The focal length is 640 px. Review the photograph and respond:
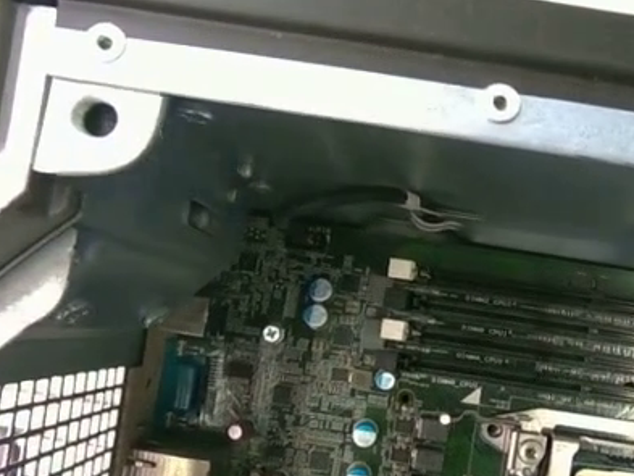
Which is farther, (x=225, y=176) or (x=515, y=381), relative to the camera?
(x=515, y=381)

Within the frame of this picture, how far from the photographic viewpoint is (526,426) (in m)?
0.212

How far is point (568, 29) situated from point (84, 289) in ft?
0.288

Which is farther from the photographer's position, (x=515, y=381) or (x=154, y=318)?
(x=515, y=381)

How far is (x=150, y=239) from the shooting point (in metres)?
0.130

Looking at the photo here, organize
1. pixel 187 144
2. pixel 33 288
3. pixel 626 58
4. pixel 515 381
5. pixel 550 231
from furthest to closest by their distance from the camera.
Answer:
pixel 515 381
pixel 550 231
pixel 187 144
pixel 33 288
pixel 626 58

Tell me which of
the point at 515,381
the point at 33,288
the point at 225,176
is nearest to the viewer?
the point at 33,288

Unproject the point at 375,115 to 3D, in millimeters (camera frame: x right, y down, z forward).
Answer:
(7, -15, 80)

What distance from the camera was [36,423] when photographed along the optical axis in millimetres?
148

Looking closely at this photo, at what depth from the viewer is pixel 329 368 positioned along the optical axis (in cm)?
22.3

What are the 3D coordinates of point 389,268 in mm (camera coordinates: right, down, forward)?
(24, 10, 209)

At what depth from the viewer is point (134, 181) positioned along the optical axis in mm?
112

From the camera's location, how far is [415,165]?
14.8 centimetres

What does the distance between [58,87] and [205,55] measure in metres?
0.020

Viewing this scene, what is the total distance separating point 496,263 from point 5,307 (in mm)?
164

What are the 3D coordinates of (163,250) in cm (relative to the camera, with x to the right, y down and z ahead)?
(-3.2, 0.3, 13.9)

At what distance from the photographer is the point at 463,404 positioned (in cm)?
21.7

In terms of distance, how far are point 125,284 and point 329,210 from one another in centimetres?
8.8

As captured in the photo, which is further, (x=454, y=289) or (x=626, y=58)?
(x=454, y=289)

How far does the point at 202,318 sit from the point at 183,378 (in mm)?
28

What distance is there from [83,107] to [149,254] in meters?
0.051

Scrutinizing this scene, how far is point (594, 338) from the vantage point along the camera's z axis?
0.214 metres

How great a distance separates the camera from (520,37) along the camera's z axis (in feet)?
0.257
